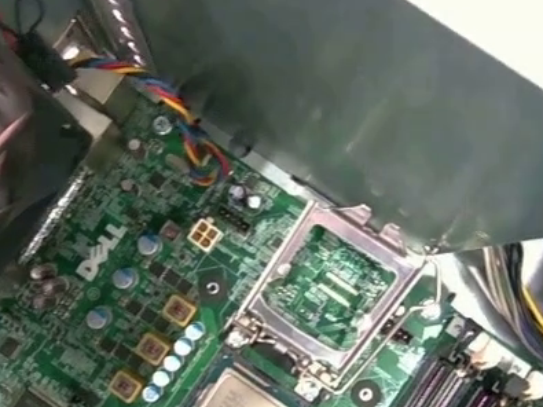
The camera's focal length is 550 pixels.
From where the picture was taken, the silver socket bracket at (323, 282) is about 22.2 centimeters away.
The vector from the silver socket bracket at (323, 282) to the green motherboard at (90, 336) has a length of 9.8 centimeters.
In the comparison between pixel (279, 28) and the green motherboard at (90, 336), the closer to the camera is pixel (279, 28).
